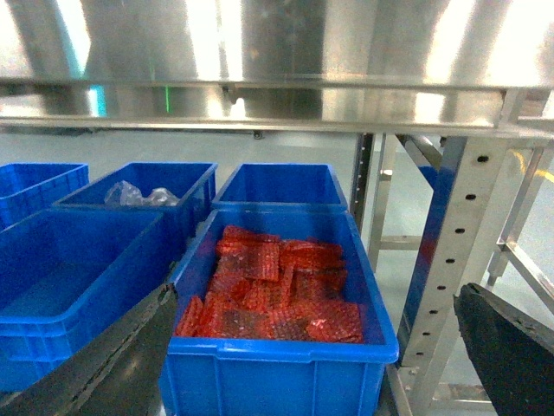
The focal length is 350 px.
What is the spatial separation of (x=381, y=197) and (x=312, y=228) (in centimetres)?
32.8

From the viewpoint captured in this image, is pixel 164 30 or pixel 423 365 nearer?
pixel 164 30

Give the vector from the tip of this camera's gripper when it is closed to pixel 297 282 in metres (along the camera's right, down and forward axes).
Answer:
(0.023, 0.122, 0.646)

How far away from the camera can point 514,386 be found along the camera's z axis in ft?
0.260

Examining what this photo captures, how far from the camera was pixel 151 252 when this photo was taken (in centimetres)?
80.5

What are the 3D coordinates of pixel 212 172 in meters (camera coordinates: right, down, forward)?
(-0.248, -0.154, 1.234)

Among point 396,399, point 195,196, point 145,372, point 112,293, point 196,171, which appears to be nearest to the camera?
point 145,372

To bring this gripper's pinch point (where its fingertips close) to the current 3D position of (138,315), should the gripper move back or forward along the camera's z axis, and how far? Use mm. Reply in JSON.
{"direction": "back", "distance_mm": 18}

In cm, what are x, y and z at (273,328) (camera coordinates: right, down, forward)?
(-1.4, 19.1, 58.4)

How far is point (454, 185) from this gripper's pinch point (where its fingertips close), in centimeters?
37.9

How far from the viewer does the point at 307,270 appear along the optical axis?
78.5 cm

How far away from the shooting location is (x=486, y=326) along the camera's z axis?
8.7 cm

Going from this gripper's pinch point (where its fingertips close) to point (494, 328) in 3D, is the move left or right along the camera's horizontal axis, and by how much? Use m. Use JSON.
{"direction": "right", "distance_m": 0.043}

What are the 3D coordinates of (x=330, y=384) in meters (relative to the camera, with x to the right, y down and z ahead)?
(0.065, 0.230, 0.470)

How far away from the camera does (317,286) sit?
2.441ft

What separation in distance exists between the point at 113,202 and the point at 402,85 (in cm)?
104.9

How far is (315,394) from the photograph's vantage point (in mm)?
478

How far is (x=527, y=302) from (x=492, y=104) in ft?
4.109

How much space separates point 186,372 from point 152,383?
1.428ft

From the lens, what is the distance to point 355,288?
0.677 m

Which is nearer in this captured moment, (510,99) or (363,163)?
(510,99)

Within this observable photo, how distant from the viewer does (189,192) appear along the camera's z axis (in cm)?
100.6

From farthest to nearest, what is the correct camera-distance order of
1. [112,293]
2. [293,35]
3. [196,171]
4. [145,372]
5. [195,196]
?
1. [196,171]
2. [195,196]
3. [112,293]
4. [293,35]
5. [145,372]

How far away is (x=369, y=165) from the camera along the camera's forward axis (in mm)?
1096

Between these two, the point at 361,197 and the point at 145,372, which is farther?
the point at 361,197

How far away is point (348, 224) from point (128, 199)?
693 millimetres
